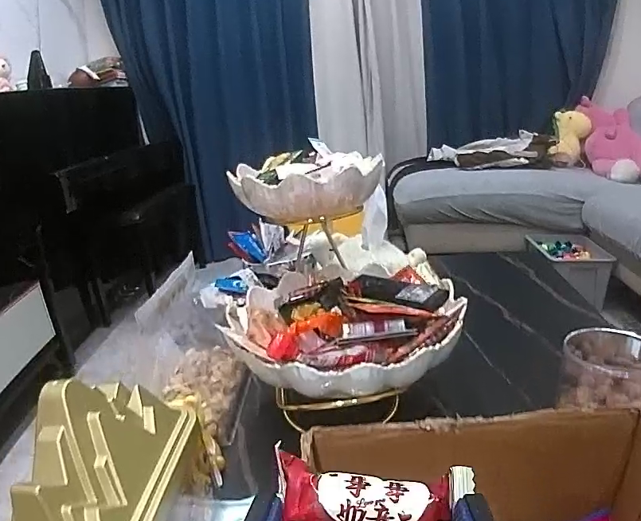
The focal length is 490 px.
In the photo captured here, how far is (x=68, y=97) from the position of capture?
195.7 centimetres

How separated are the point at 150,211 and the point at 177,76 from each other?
947 mm

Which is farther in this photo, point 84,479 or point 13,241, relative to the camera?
point 13,241

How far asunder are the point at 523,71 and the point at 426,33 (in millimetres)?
564

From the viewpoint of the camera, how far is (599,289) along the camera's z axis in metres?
1.576

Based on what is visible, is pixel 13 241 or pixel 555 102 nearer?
pixel 13 241

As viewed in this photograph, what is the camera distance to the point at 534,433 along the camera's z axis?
0.276 metres

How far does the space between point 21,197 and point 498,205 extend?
1.742 meters

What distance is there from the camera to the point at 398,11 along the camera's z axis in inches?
94.21

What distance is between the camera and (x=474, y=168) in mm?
2025

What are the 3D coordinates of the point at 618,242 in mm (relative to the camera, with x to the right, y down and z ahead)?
(998, -112, 1456)

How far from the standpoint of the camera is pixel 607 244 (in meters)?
1.586

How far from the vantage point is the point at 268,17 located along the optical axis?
2363 millimetres

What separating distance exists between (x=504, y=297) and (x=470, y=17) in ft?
6.991

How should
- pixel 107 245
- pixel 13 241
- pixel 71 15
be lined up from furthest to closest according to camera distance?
pixel 71 15
pixel 107 245
pixel 13 241

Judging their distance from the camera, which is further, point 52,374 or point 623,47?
point 623,47

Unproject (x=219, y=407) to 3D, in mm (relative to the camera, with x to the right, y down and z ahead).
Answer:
(-124, 171, 561)

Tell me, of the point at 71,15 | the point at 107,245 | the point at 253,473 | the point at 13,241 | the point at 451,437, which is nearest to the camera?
the point at 451,437

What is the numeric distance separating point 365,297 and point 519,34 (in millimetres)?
2410

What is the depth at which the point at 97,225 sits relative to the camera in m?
1.830

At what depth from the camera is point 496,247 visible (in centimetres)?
188.6

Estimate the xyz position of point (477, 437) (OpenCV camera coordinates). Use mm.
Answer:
(98, 108, 280)

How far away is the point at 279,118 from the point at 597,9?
6.333 ft
